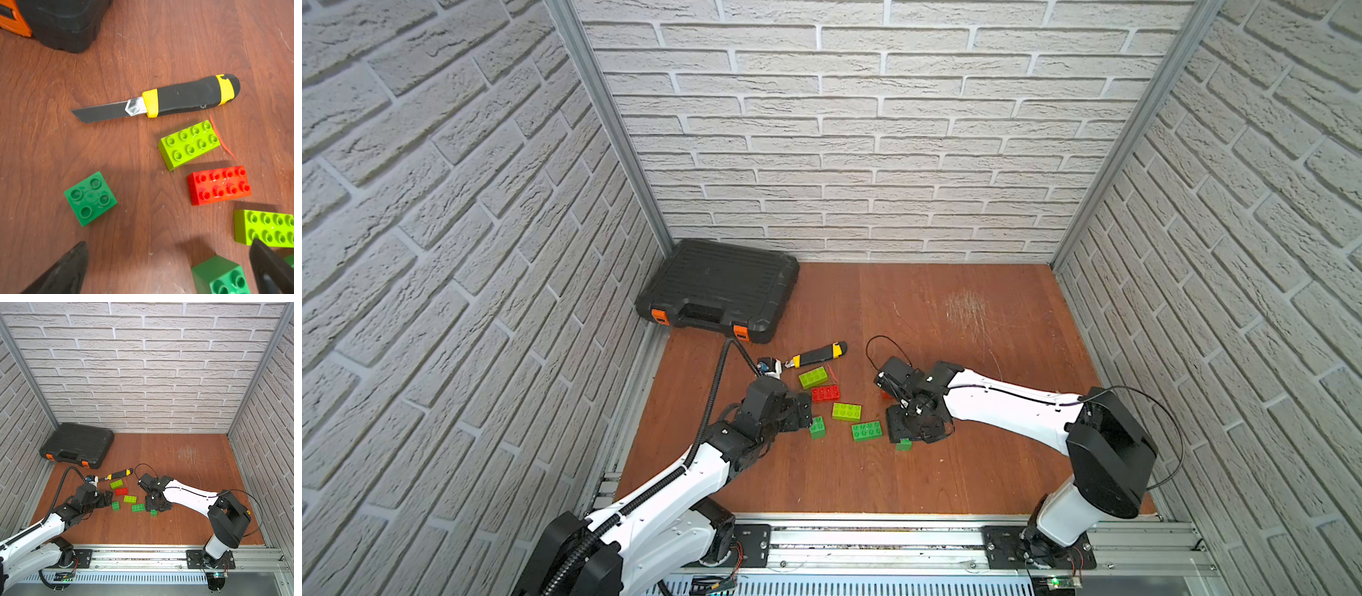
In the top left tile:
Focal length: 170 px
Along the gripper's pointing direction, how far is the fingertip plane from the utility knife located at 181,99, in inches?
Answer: Approximately 5.5 in
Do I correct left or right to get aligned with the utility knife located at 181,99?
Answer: Right
